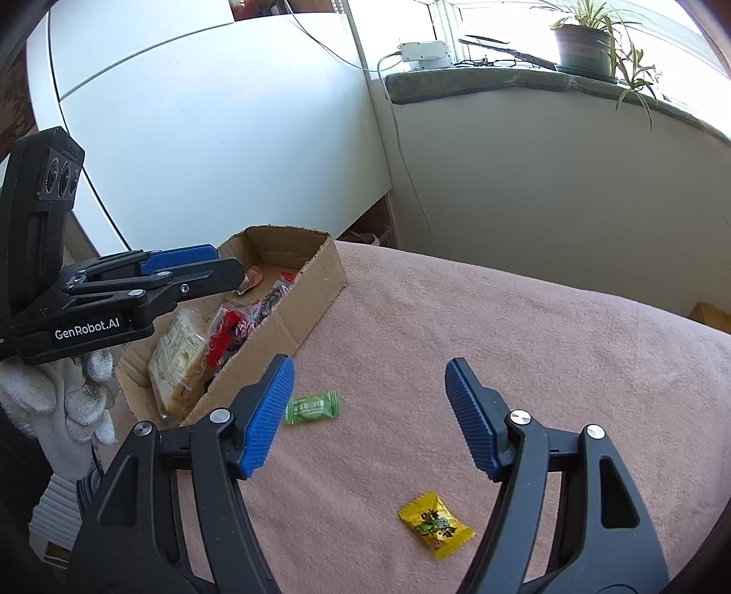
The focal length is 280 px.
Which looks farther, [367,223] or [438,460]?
[367,223]

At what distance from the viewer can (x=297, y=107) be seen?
0.43 metres

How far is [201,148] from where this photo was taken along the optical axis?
32.0 centimetres

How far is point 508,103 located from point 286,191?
18.42 inches

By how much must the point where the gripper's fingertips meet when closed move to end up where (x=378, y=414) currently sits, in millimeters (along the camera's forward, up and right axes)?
(60, -54, 7)

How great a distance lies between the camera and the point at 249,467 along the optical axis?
0.201ft

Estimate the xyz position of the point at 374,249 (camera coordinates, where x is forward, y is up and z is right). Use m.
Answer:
(0.332, 0.047, 0.008)

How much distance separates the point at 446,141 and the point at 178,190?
535 mm

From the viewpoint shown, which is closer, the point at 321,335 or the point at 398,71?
the point at 321,335

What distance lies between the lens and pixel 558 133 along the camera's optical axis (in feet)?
1.28

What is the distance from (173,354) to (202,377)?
46 millimetres

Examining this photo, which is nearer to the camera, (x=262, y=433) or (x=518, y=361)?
(x=262, y=433)

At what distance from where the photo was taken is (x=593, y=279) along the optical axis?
1.730 ft

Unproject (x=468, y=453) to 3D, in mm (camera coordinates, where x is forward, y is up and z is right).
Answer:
(152, -107, 65)

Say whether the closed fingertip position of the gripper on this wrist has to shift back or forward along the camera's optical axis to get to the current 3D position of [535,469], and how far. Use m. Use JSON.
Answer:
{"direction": "back", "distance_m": 0.080}

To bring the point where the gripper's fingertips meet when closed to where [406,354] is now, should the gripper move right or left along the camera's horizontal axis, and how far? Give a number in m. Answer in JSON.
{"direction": "right", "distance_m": 0.030}

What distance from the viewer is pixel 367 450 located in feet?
0.56

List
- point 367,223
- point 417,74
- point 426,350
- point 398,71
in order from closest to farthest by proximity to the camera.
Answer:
1. point 426,350
2. point 417,74
3. point 398,71
4. point 367,223

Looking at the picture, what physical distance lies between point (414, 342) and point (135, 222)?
372 millimetres

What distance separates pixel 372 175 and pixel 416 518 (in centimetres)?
68.5

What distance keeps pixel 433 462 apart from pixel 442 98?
0.62 m

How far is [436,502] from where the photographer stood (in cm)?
13.1

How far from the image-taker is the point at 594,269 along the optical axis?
0.51 metres

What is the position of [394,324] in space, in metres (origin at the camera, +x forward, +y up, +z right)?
(0.245, -0.031, 0.024)

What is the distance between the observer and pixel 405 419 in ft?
0.60

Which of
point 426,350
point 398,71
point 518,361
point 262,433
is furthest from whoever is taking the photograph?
point 398,71

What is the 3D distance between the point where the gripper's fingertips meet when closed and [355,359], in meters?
0.10
